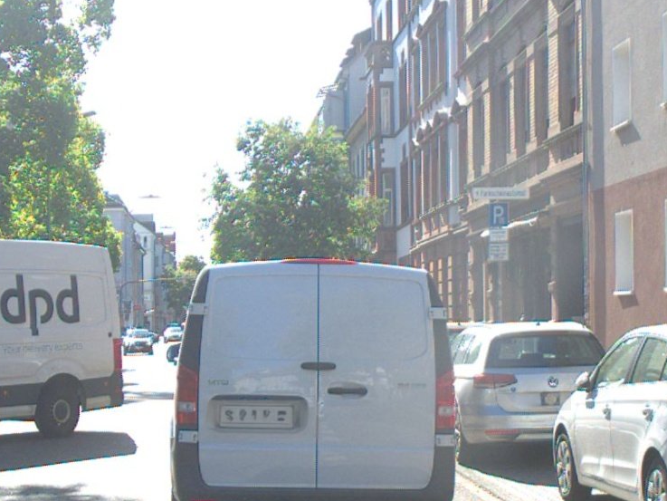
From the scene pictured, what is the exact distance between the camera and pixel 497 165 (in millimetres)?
38419

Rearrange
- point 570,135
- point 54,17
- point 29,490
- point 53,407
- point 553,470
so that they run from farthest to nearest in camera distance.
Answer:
point 54,17 → point 570,135 → point 53,407 → point 553,470 → point 29,490

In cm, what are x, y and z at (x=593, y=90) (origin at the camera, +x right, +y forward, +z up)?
(491, 2808, 288)

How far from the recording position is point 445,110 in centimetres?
4601

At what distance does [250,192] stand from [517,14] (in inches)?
545

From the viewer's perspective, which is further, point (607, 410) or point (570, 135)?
point (570, 135)

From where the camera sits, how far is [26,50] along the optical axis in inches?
1897

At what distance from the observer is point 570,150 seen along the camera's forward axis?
30192mm

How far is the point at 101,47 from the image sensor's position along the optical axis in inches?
2007

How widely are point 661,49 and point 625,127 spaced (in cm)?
231

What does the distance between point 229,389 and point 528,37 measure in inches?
1050

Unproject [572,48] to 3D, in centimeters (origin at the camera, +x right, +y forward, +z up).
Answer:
(493, 3066, 396)

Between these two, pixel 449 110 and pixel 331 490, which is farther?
pixel 449 110

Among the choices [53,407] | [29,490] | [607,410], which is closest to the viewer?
[607,410]

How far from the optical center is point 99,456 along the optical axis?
655 inches

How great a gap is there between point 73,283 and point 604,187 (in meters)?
11.5

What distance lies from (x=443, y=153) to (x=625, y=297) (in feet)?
69.7

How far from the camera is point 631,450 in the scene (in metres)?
10.8

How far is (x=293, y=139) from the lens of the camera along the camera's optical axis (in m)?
46.9

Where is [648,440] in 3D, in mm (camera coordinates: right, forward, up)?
(2230, 10381, -1286)

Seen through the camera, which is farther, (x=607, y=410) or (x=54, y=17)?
(x=54, y=17)

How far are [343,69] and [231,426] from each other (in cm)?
7089

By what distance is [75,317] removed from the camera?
19547 mm
